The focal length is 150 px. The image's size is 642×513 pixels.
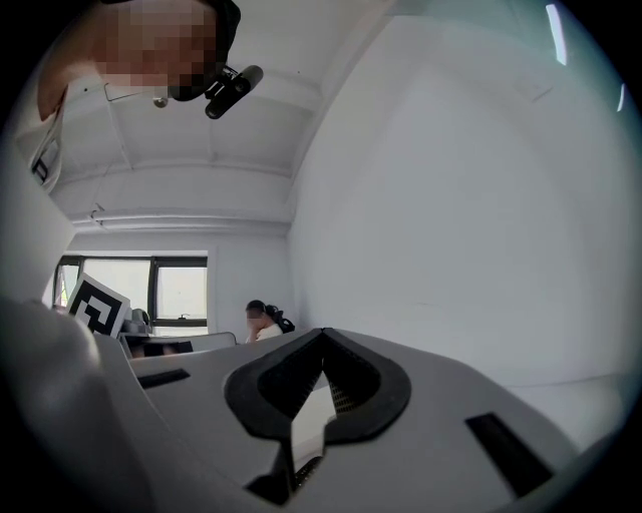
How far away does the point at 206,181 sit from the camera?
1736 millimetres

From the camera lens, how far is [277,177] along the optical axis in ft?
7.47

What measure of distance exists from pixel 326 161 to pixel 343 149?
0.24m

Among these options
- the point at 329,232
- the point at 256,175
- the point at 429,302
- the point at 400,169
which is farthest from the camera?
the point at 256,175

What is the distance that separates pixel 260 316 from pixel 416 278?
1270 millimetres

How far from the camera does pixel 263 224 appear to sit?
1776 millimetres

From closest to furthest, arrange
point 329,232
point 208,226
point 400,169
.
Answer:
point 400,169 → point 329,232 → point 208,226

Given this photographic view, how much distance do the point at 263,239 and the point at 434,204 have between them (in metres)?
1.89

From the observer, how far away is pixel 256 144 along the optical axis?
190.8cm

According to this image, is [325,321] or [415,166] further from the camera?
[325,321]

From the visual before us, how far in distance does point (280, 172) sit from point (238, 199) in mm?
878

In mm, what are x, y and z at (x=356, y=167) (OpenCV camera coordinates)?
(182, -465, 736)

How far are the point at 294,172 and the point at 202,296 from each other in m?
2.28

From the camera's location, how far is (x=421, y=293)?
1.448ft

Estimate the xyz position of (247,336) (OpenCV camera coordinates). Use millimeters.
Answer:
(-855, 930, 1498)

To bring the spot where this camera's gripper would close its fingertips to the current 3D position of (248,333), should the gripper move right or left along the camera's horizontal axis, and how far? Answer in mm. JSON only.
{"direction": "left", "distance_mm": 839}

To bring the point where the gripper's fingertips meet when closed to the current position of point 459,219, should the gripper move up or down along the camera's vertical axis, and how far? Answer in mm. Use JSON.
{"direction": "up", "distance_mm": 150}

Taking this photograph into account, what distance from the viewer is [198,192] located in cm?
164.3

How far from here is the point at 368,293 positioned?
26.36 inches

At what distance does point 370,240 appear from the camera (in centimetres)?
66.5

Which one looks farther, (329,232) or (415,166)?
(329,232)

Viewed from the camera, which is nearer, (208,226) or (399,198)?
(399,198)

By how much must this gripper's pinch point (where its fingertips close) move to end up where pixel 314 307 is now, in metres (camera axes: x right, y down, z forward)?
(-0.060, 0.385, 1.112)

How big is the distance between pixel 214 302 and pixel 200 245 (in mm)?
725

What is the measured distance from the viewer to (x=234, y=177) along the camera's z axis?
1.94 m

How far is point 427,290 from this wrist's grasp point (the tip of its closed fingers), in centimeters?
47.1

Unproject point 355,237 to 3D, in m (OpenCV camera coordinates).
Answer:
(0.168, -0.085, 0.758)
